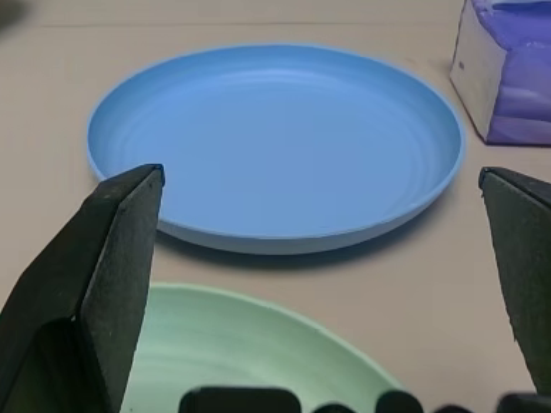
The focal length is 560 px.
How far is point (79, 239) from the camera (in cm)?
8.9
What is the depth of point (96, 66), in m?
0.404
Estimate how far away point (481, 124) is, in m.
0.308
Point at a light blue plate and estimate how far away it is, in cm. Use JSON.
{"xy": [292, 147], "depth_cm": 29.8}
